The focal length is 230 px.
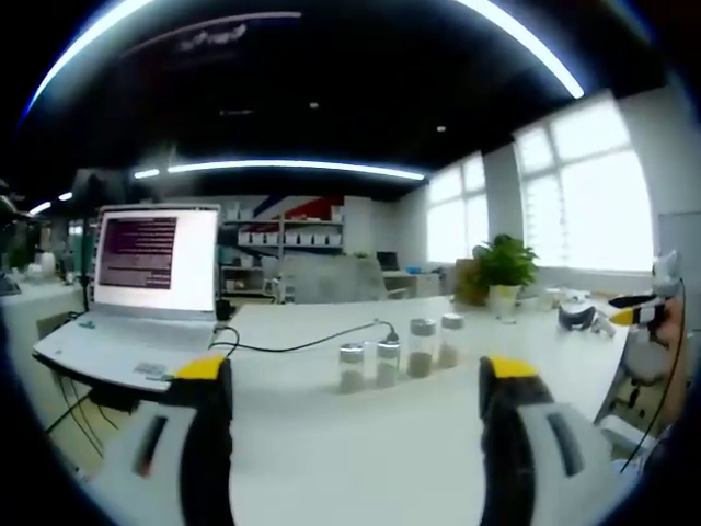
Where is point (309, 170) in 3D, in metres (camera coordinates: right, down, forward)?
(-1.037, -1.987, 4.722)

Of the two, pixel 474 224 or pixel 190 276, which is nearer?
pixel 190 276

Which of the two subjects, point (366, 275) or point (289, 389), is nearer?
point (289, 389)

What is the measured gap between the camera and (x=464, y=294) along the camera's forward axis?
112.9cm

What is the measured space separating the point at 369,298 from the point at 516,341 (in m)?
1.831

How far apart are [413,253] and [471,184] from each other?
212.4 centimetres

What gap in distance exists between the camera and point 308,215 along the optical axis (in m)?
5.166

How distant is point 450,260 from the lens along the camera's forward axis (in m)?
3.741

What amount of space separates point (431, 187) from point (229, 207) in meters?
4.463

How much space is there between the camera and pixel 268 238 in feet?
16.082

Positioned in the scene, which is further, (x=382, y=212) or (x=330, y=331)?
(x=382, y=212)

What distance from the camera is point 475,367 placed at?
0.446 metres

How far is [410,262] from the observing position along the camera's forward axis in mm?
5024

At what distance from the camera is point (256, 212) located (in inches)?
193.08

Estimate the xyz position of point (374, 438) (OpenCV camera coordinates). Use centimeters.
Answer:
(2.5, 25.4, 25.2)

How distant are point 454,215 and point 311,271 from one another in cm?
296.7

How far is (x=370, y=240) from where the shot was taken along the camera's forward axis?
5.412m
